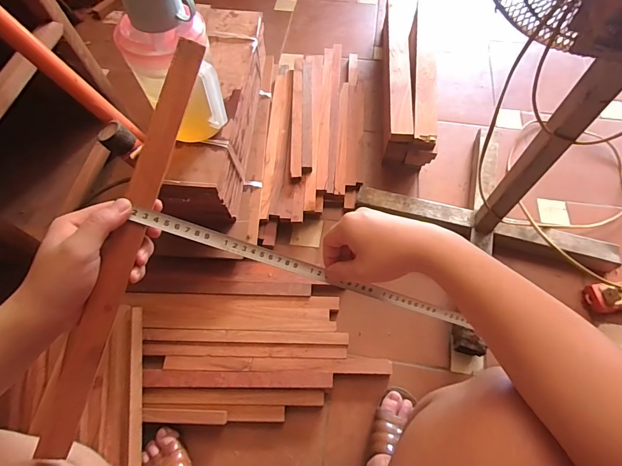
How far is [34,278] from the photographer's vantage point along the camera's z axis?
314 mm

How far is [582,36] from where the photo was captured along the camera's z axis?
0.419 metres

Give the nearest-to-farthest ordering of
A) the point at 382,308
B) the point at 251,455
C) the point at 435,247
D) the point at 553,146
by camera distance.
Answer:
the point at 435,247 < the point at 553,146 < the point at 251,455 < the point at 382,308

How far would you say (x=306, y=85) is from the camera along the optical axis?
39.89 inches

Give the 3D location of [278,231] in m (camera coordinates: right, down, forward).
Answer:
(-0.077, -0.006, 0.884)

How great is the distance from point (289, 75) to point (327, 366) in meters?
0.798

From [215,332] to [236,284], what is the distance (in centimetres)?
10.8

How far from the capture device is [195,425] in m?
0.721

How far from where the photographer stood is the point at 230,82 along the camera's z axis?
784mm

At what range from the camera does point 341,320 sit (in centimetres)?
81.0

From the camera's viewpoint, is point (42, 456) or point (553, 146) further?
point (553, 146)

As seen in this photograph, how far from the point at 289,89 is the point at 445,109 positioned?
1.570 feet

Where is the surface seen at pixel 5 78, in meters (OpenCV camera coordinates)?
(-0.541, -0.275, 0.643)

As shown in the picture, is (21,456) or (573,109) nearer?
(21,456)

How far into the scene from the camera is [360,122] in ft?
3.397

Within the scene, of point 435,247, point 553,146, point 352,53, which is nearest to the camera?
point 435,247

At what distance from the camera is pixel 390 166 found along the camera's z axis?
3.268 feet

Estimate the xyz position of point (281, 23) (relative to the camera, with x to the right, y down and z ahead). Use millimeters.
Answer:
(-104, -750, 1263)

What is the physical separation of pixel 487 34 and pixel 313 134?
786mm

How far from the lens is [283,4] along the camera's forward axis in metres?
1.309

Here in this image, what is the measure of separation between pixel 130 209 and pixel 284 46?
106.1cm

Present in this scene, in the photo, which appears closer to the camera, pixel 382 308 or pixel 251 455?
pixel 251 455

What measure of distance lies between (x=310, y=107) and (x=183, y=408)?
757mm
